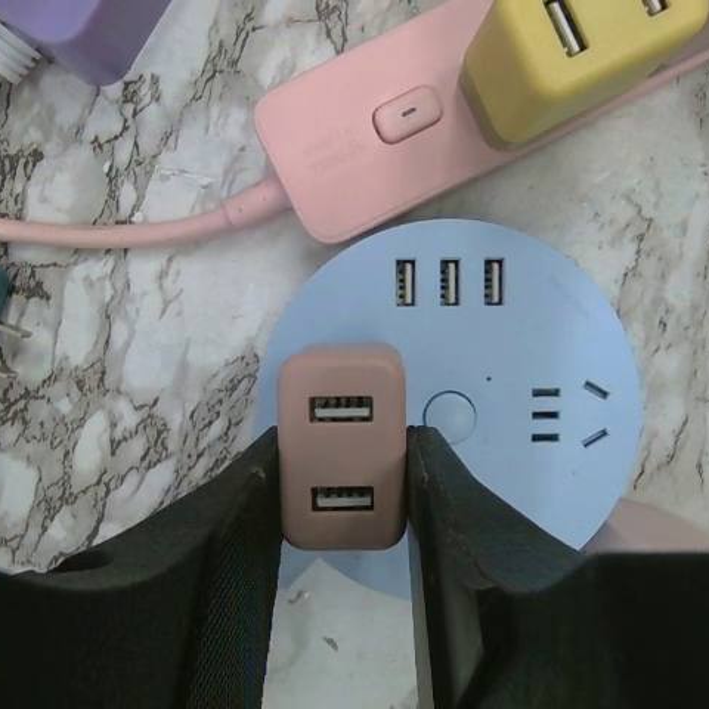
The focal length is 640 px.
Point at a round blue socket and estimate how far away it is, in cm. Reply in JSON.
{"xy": [454, 288], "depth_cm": 17.1}
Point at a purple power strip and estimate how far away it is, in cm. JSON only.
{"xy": [89, 33], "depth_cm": 16.7}
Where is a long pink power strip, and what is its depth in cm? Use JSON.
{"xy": [367, 129], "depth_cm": 16.9}
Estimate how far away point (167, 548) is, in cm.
7.9
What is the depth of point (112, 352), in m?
0.20
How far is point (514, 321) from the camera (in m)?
0.17
